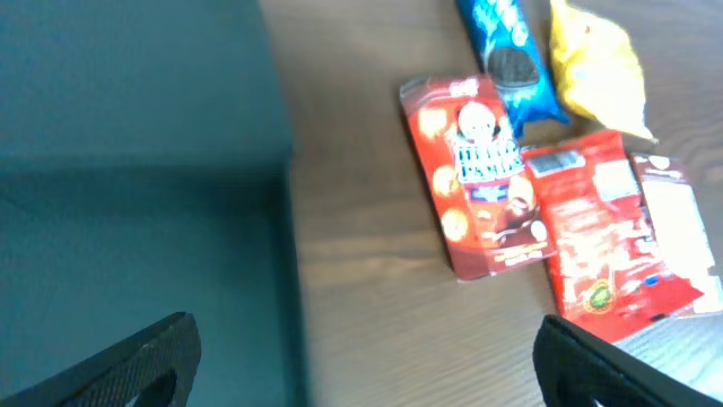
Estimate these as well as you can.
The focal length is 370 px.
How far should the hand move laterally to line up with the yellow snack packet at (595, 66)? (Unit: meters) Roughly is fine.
right: 0.22
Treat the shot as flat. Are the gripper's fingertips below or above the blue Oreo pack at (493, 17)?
Below
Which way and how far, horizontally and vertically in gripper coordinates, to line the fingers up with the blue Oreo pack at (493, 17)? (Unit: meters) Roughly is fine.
right: 0.11 and up: 0.08
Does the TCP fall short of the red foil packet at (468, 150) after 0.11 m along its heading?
Yes
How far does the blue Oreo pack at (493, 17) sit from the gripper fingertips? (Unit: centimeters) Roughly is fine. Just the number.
31
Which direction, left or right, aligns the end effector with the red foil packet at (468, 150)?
right
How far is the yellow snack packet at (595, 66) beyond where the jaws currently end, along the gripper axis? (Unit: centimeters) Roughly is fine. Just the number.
29
